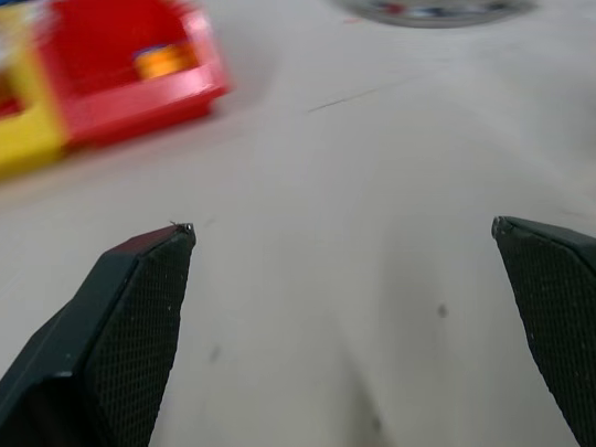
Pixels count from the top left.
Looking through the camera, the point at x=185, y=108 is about 29.7 cm away.
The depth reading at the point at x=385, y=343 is 17.6 cm.
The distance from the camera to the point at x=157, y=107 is 28.4 cm.
